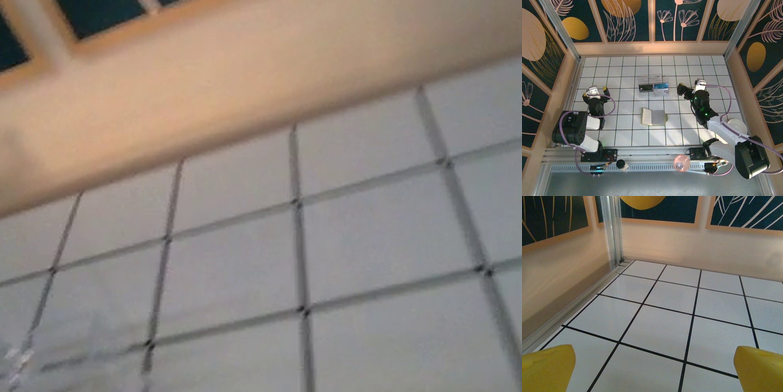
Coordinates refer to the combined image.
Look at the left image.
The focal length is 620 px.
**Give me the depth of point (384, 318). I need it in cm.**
Roughly 33.2 centimeters.

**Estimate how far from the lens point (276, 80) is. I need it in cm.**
Roughly 52.4 centimeters.

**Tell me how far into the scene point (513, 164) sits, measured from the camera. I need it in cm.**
Roughly 39.3 centimeters.

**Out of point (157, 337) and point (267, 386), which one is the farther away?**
Point (157, 337).

